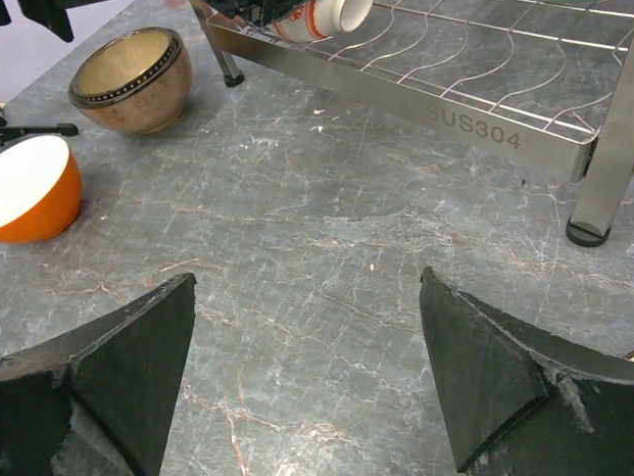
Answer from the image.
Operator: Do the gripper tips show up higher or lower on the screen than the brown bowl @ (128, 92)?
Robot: lower
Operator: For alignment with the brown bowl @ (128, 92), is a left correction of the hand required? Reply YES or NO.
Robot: YES
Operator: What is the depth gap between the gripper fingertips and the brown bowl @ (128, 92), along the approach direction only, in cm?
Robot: 27.8 centimetres
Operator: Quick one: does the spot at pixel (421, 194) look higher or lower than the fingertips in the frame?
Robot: higher
